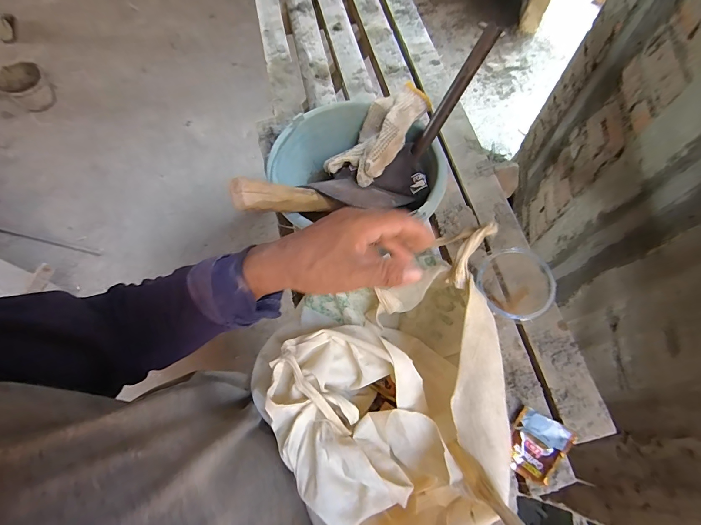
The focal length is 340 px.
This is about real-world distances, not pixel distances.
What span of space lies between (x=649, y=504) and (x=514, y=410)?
1.187 feet

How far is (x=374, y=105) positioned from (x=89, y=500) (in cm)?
53.0

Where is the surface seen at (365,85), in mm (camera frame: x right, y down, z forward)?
(36, -408, 794)

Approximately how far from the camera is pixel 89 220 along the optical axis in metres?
1.63

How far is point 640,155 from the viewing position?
2.510ft

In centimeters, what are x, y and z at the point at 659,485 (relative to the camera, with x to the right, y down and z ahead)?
(52.1, 37.7, 58.0)

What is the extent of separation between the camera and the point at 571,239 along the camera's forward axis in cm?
99.0

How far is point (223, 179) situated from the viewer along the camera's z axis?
1.67m

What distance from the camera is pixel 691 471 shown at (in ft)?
1.73

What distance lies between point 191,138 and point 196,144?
0.241 ft

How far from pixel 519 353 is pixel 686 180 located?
1.522 ft

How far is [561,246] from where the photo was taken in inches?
40.85

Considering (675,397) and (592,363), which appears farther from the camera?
(592,363)

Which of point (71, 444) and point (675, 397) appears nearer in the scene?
point (71, 444)

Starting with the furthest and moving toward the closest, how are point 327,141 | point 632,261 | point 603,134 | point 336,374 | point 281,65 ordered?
point 603,134 → point 281,65 → point 632,261 → point 327,141 → point 336,374

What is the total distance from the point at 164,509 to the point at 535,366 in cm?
50.6

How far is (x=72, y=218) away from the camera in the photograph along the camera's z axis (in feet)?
5.32

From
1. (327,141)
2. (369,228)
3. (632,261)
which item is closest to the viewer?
(369,228)

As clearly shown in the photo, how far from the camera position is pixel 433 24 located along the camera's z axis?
2.20 metres

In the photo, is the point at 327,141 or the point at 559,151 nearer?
the point at 327,141

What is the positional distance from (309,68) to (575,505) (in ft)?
3.91

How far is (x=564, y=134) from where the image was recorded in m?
1.15

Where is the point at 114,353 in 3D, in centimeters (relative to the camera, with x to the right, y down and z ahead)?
(-21.4, 8.3, 31.2)
